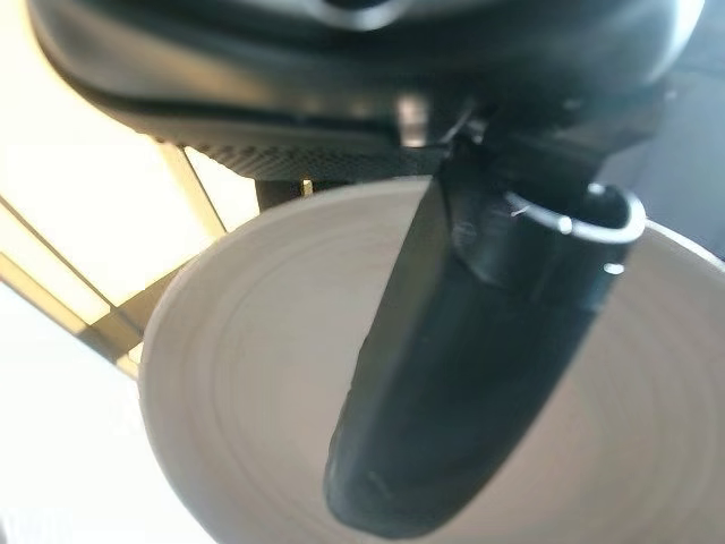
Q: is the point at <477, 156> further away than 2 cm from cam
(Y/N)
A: Y
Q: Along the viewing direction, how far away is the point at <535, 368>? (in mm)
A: The estimated depth of the point at <535, 368> from the camera is 60 mm.
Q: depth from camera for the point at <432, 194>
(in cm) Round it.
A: Measured from the camera, the point at <432, 194> is 6 cm away.
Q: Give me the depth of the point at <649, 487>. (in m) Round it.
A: The point at <649, 487> sits 0.13 m from the camera.
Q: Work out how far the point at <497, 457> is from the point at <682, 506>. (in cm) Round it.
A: The straight-line distance between the point at <497, 457> and the point at <682, 506> is 12 cm.
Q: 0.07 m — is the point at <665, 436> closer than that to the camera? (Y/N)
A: N
